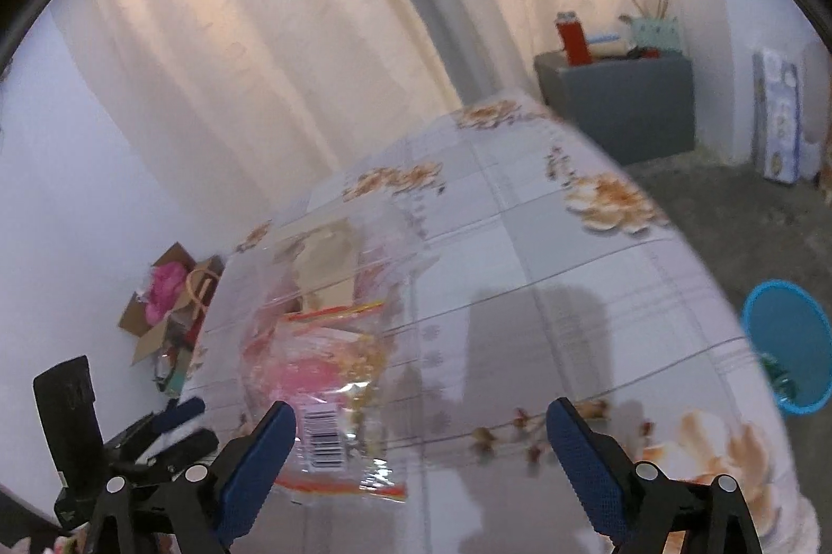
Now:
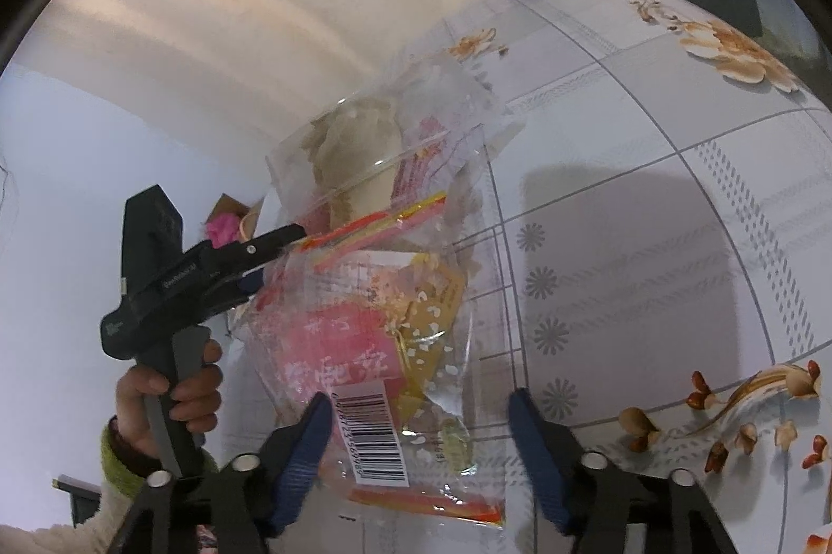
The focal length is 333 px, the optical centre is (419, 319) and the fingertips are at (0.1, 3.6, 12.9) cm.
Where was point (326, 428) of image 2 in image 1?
[289, 435]
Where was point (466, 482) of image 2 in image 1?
[382, 472]
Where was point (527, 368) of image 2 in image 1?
[421, 407]
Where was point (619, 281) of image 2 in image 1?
[479, 358]
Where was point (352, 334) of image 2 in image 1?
[317, 375]
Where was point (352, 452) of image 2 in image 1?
[310, 449]
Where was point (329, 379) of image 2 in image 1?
[300, 401]
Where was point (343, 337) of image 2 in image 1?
[312, 376]
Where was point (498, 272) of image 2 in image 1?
[408, 351]
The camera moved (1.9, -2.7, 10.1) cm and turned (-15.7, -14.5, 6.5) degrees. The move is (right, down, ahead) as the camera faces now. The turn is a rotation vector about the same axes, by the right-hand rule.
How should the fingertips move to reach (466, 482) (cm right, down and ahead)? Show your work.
In image 1: (382, 472)
Lens distortion: small
With the camera's turn undone = (382, 472) rotated by (15.7, 14.5, -6.5) degrees = (478, 371)
Shift in y = 371 - 482 = -111 px
Pixels from centre = 371 - 319 = 52 px
Depth = (focal length × move down - pixels from centre × move ahead) / shift = (333 × (-2.7) - 52 × 10.1) / (-111) = (-899.1 - 525.2) / (-111) = -1424.3 / (-111) = 12.8 cm
Right of the camera ≈ 2.0 cm
Down from the camera ≈ 6.9 cm
From the fingertips = (right, down, depth) - fingertips = (2.0, 6.9, 12.8) - (0.1, 3.6, 12.9) = (1.9, 3.3, -0.1) cm
If I closed now, would that point be between the fingertips? no
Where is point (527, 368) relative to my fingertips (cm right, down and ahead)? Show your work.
In image 1: (421, 407)
Lens distortion: small
With the camera's turn undone = (421, 407) rotated by (15.7, 14.5, -6.5) degrees = (511, 309)
Shift in y = 309 - 368 = -59 px
Pixels from centre = 309 - 319 = -10 px
Depth = (focal length × move down - pixels from centre × move ahead) / shift = (333 × (-2.7) - (-10) × 10.1) / (-59) = (-899.1 - (-101)) / (-59) = -798.1 / (-59) = 13.5 cm
Right of the camera ≈ 4.6 cm
Down from the camera ≈ 2.1 cm
From the fingertips = (right, down, depth) - fingertips = (4.6, 2.1, 13.5) - (0.1, 3.6, 12.9) = (4.5, -1.5, 0.6) cm
If I closed now, would that point be between the fingertips? maybe
